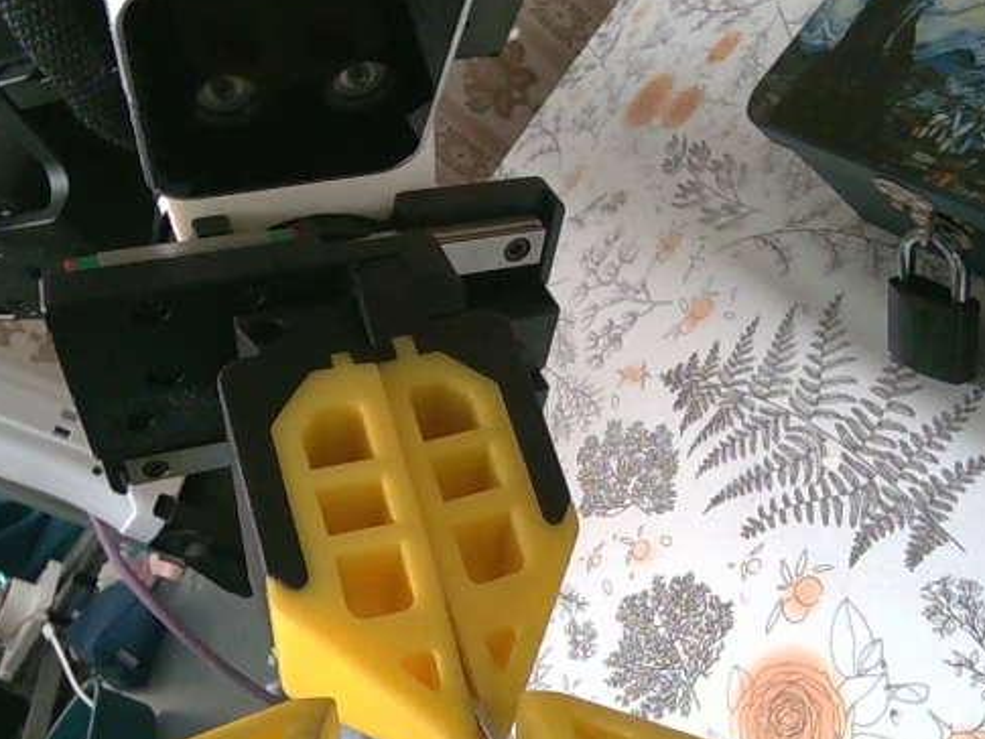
Question: Is the horizontal gap from the padlock to the left edge bigger than half the image width?
Answer: yes

Question: If I draw an arrow from the padlock to the gripper, does it point right or left?
Answer: left

